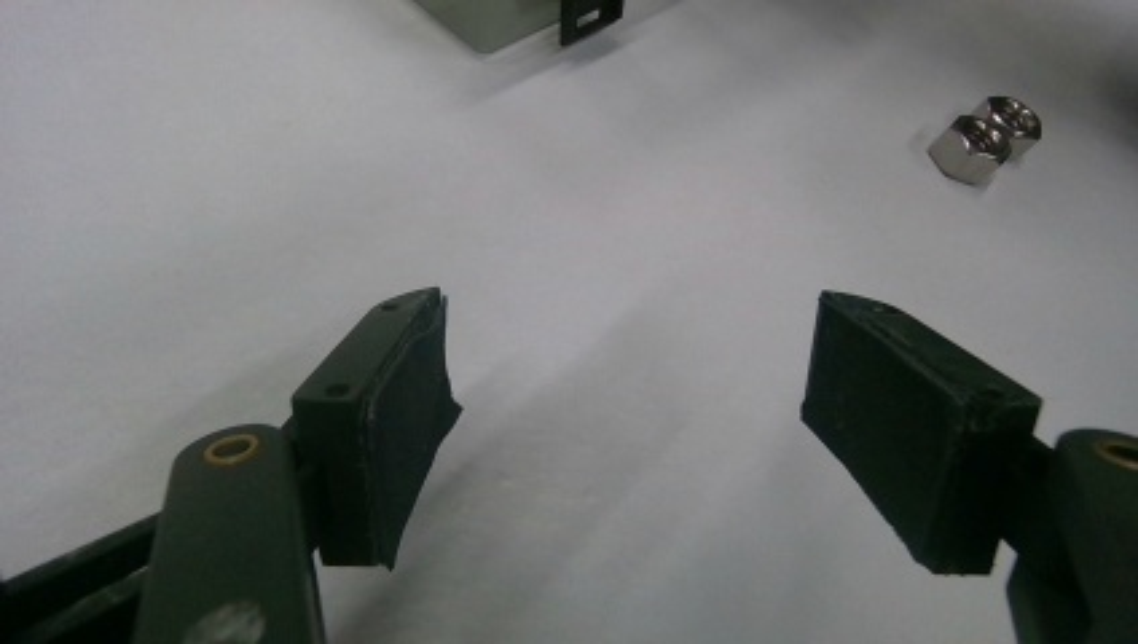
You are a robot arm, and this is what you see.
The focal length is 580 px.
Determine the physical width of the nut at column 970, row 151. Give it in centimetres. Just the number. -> 2.4
